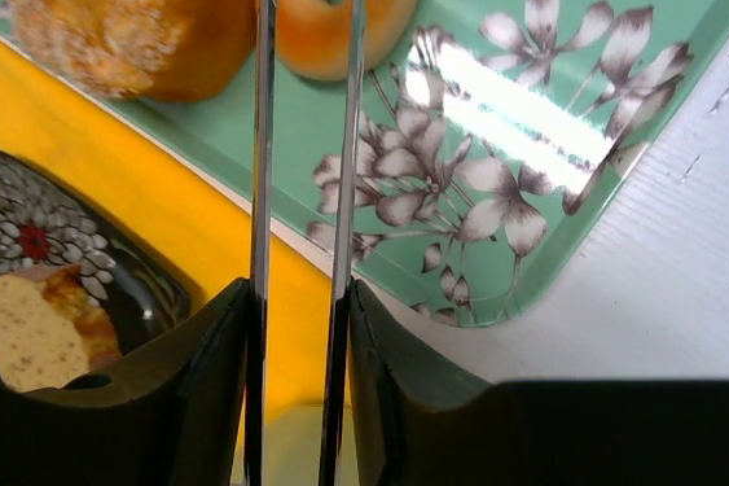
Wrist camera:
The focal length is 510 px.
How far should the hand move laterally to line up with the yellow placemat at pixel <29, 115>? Tell me briefly. -> Estimate: 201 mm left.
320 mm forward along the gripper axis — would that still leave it short of the black flowered plate at pixel <26, 220>? (yes/no) -> No
left or right for the bread at pixel <43, 333>
Tell me briefly. -> Should be left.
Lateral offset, tool tip to the black flowered plate at pixel <26, 220>? Tell me briefly. -> 204 mm left, roughly.
